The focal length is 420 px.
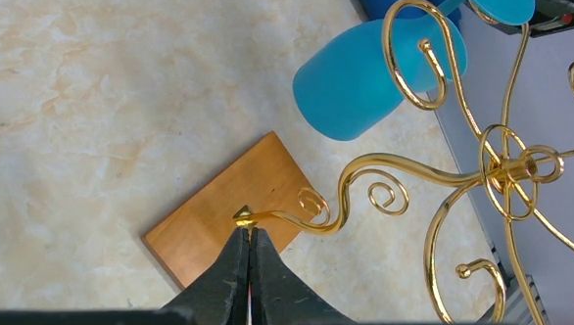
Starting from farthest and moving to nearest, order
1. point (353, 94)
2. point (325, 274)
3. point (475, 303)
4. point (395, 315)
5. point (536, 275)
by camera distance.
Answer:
1. point (536, 275)
2. point (475, 303)
3. point (395, 315)
4. point (325, 274)
5. point (353, 94)

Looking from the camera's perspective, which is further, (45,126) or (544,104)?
(544,104)

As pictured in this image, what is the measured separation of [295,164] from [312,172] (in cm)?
4.8

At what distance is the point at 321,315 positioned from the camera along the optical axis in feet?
0.253

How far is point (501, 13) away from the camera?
0.863 feet

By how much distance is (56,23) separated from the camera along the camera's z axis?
43.3cm

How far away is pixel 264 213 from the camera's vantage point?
18.16 inches

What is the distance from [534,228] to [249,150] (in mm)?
593

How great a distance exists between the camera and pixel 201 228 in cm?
45.7

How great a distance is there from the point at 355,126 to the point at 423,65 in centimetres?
7.9

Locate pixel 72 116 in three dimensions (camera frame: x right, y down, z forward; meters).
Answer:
(-0.222, -0.048, 0.422)

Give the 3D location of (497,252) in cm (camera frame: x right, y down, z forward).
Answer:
(39.2, 16.9, 81.9)

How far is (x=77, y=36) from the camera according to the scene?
44.3 cm

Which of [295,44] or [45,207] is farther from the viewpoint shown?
[295,44]

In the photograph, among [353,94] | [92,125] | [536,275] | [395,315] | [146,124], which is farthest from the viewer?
[536,275]

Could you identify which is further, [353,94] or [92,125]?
[92,125]

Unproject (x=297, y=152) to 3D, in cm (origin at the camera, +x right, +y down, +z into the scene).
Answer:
(1.2, -1.3, 58.1)

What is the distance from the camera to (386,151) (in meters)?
0.682

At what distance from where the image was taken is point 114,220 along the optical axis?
42.3 centimetres

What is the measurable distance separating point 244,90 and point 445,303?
463 mm

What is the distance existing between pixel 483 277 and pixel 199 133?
56.6 centimetres

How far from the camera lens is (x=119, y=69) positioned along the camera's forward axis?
46.1 centimetres

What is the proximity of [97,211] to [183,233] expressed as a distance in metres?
0.091
